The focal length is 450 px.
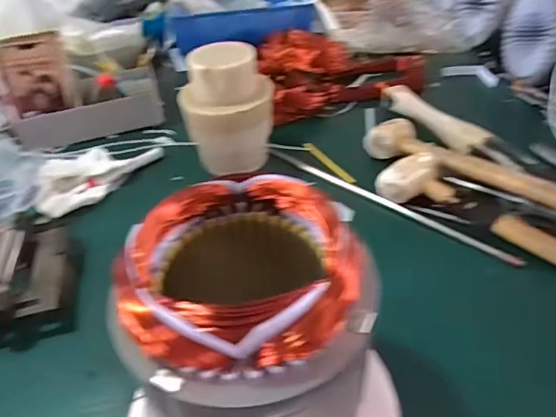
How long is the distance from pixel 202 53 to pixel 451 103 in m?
0.452

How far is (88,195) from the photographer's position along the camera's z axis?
56.9 cm

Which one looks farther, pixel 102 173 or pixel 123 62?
pixel 123 62

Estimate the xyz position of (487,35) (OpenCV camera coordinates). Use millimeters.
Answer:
(382, -315, 838)

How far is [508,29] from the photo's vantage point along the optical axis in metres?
0.799

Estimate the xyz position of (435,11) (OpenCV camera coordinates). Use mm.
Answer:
(332, -414, 963)

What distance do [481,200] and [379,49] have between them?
1.634ft

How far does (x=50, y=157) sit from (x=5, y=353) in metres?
0.261

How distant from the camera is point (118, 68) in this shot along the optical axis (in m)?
0.725

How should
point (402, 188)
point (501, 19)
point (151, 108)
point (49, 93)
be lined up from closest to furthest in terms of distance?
1. point (402, 188)
2. point (49, 93)
3. point (151, 108)
4. point (501, 19)

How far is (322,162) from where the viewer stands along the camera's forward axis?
617 millimetres

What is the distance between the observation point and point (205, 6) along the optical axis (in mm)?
973

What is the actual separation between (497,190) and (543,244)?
8.3 centimetres

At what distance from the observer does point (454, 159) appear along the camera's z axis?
0.532 metres

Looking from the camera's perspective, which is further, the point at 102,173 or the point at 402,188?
the point at 102,173

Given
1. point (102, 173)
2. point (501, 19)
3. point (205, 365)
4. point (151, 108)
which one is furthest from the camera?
point (501, 19)

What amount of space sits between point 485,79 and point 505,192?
13.62 inches

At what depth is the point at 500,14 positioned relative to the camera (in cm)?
80.9

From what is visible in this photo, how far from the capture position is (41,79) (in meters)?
0.650

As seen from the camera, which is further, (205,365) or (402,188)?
(402,188)

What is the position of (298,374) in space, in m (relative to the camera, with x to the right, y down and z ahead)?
(0.010, 0.083, 0.225)

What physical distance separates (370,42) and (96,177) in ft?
1.889

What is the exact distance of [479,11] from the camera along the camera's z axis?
86.4cm
